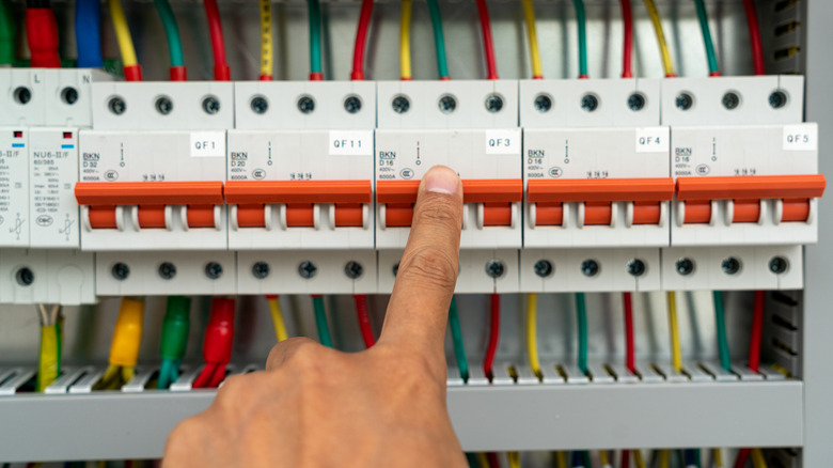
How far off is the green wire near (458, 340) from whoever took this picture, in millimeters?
about 286 millimeters
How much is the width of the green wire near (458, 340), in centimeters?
about 0.4 centimeters
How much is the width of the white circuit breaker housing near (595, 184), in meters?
about 0.054 meters
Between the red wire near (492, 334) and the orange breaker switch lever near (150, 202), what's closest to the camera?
the orange breaker switch lever
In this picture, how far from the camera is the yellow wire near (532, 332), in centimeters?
about 28.8 centimeters
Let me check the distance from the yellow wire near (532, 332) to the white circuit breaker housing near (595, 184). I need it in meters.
about 0.075 meters
